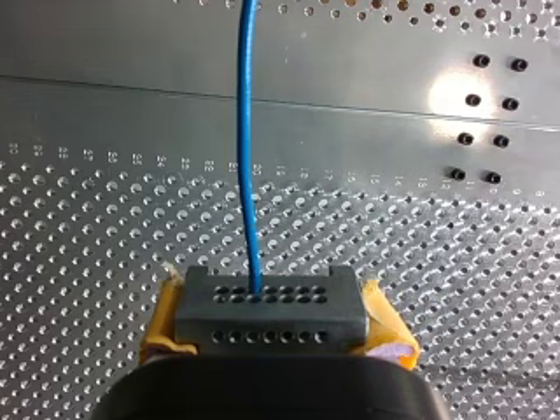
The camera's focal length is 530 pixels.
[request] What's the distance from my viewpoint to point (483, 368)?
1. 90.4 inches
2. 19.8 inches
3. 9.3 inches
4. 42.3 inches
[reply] 2
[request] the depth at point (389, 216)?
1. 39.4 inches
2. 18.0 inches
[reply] 2
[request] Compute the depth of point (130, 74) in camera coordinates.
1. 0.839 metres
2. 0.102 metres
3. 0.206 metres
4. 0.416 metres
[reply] 4
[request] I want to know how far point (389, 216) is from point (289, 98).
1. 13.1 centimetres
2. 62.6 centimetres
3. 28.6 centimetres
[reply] 1
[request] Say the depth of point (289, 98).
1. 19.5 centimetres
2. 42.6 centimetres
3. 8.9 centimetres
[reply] 2
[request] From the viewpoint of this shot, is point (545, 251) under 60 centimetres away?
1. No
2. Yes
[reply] 2
